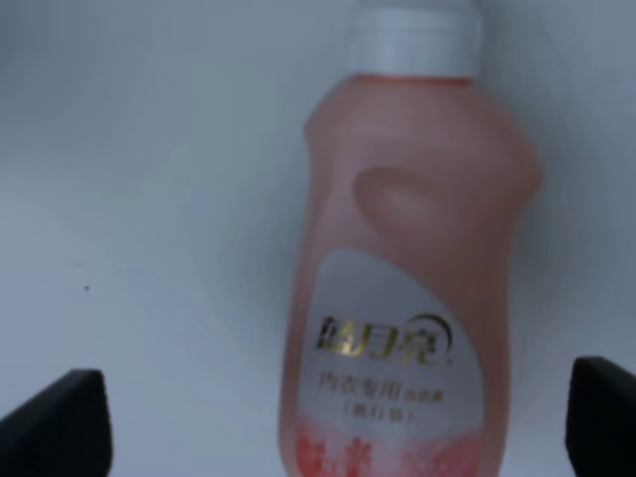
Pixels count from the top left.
left or right of the jaws: the pink white-capped bottle
right
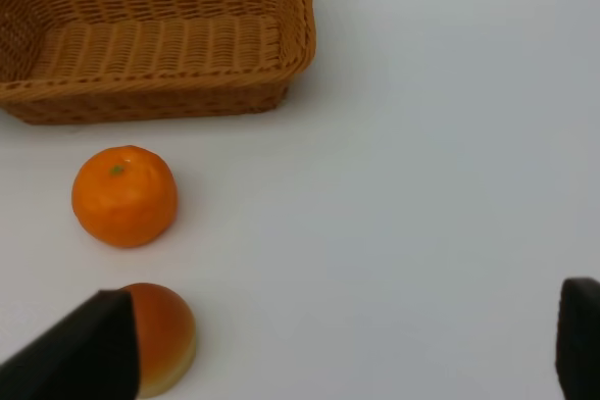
left or right of the jaws: the red-yellow fruit at (158, 333)
left
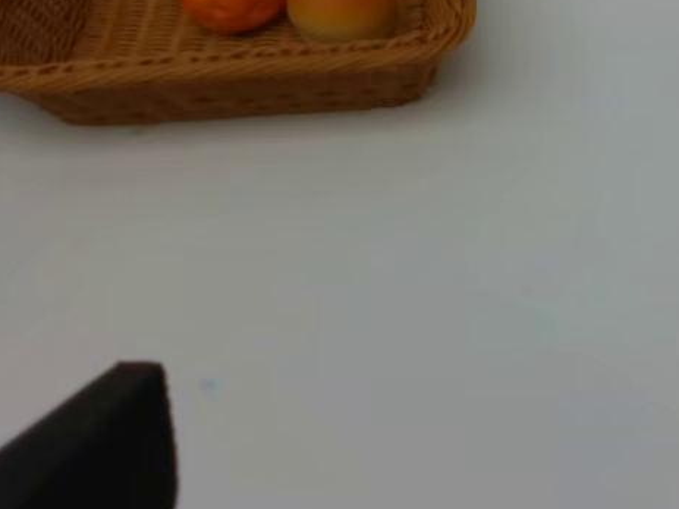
left or right of the jaws: the tan basket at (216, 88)
left
